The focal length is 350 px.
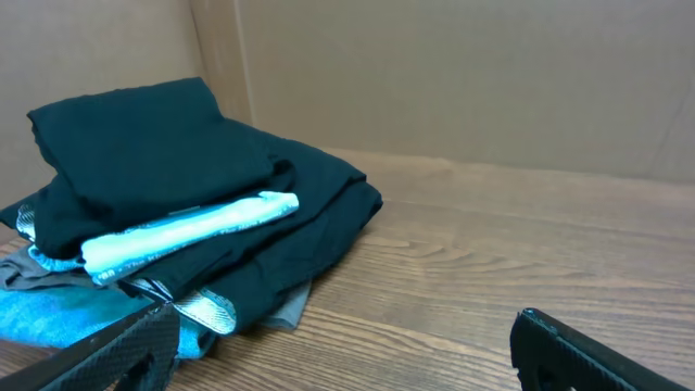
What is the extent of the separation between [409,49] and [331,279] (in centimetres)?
37.9

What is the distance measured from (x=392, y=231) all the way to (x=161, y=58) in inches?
20.15

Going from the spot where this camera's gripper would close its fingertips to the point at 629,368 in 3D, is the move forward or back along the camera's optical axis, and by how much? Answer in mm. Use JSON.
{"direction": "back", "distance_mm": 34}

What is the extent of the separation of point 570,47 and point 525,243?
29.1 cm

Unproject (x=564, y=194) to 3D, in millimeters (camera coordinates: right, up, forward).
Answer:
(301, 2, 489)

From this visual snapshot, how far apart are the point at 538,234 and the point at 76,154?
46.9 centimetres

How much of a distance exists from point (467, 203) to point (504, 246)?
9.6cm

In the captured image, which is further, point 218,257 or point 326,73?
point 326,73

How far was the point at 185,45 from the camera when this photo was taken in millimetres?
653

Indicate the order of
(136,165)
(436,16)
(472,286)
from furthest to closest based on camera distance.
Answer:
(436,16), (472,286), (136,165)

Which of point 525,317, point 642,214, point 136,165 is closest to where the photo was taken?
point 525,317

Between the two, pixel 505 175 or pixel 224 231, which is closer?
pixel 224 231

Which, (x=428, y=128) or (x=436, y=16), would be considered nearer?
(x=436, y=16)

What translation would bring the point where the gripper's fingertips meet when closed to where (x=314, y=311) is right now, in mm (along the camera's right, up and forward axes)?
(-30, -71, 226)

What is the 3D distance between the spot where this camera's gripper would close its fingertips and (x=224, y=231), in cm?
20.3

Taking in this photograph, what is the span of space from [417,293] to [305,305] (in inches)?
4.18

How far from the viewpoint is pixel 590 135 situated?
52.3 cm

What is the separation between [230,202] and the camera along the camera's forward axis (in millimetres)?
306

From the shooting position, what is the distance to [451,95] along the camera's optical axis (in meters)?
0.558

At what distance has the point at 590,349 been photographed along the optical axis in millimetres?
69

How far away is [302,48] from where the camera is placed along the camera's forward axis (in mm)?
596

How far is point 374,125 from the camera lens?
62.3 cm

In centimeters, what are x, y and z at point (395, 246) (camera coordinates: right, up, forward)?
(5.4, -5.6, 40.1)

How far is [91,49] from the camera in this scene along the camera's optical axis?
1.669ft

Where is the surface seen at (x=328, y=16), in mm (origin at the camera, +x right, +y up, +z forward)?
(-31, 285, 557)

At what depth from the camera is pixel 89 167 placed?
0.901 feet

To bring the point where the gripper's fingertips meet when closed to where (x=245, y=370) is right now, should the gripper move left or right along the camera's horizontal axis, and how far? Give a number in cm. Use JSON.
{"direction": "left", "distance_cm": 7.8}
